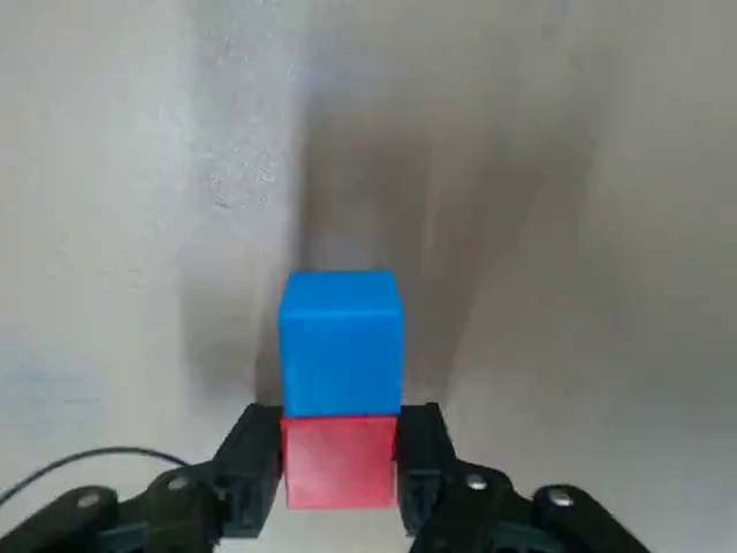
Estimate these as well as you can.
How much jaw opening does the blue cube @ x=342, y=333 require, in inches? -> 1.3 inches
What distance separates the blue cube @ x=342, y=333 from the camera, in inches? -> 4.8 inches
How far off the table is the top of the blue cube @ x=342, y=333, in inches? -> 1.5 inches
